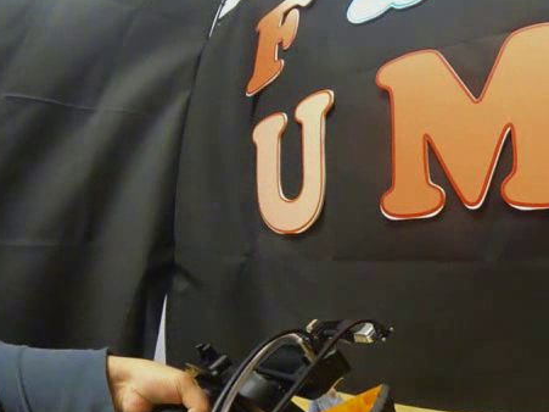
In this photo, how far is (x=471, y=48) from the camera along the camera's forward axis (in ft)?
1.668

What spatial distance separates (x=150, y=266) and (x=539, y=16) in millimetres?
1117

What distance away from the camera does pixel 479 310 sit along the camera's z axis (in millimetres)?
475

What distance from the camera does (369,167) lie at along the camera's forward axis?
65.5 cm

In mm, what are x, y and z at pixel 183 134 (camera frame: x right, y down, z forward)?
(-315, -245, 1227)

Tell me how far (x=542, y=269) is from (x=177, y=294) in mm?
996

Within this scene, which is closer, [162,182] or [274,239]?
[274,239]

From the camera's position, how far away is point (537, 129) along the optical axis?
410 mm

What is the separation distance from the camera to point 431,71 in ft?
1.839

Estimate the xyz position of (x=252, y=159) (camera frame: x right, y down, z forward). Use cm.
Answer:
(-6.1, -12.8, 98.9)

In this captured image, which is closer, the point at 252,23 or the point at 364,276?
the point at 364,276

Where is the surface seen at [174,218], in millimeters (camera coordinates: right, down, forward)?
(-314, 37, 1169)

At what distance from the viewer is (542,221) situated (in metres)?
0.403

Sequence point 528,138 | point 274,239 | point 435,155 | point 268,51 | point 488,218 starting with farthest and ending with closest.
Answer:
point 268,51
point 274,239
point 435,155
point 488,218
point 528,138

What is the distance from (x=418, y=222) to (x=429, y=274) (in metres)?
0.093

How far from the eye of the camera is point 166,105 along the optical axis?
1198 millimetres

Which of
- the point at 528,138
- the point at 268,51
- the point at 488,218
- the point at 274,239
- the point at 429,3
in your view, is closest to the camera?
the point at 528,138

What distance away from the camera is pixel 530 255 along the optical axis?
41.6 centimetres

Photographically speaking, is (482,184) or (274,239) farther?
(274,239)

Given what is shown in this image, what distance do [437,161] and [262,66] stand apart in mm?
681

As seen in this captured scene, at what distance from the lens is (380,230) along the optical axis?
626 mm

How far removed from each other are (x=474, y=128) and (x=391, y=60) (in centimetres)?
24.5

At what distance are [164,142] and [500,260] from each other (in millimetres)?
1027
